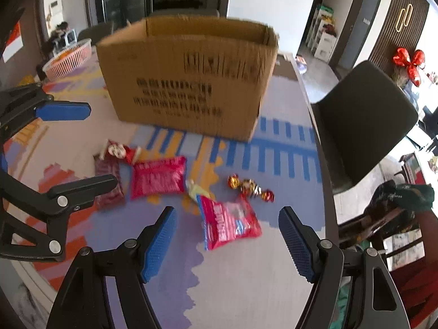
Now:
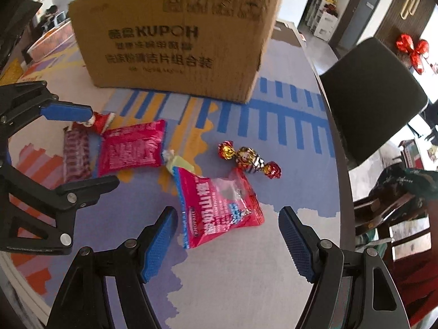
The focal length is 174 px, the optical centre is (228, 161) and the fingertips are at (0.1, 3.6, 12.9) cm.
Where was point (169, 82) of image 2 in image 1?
[187, 124]
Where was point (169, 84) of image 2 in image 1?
[187, 125]
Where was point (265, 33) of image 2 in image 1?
[262, 90]
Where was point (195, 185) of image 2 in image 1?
[212, 207]
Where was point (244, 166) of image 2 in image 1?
[247, 193]
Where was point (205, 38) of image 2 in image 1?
[216, 94]
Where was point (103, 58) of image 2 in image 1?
[131, 99]
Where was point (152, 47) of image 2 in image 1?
[174, 97]
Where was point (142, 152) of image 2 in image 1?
[169, 182]
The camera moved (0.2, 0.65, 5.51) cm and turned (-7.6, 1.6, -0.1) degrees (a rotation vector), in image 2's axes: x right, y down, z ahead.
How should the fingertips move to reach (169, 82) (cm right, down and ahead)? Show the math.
Match in image 1: (187, 124)
Lens distortion: too large to triangulate
Depth ≈ 18.5 cm
Right of the camera ≈ -7.1 cm
Down from the camera ≈ -9.4 cm
Offset = (right, down, depth) - fingertips = (-7.1, -9.4, 18.5) - (0.1, 3.6, 12.9) = (-7.2, -13.0, 5.6) cm
Between the fingers? no
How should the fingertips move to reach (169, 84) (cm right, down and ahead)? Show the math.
Match in image 1: (187, 125)
Lens distortion: too large to triangulate
Depth ≈ 18.6 cm
Right of the camera ≈ -7.0 cm
Down from the camera ≈ -9.2 cm
Offset = (right, down, depth) - fingertips = (-7.0, -9.2, 18.6) - (0.1, 3.6, 12.9) = (-7.1, -12.8, 5.7) cm
Between the fingers? no
